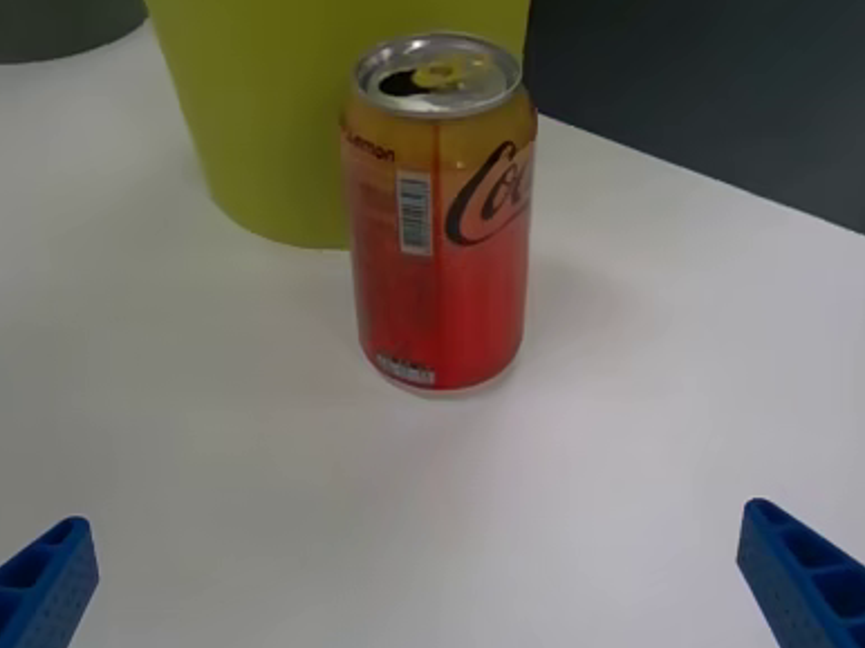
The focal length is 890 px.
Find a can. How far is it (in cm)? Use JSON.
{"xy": [440, 162], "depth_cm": 26.9}
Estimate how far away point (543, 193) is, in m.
0.443
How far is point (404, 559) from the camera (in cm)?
29.0
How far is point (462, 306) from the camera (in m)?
0.309
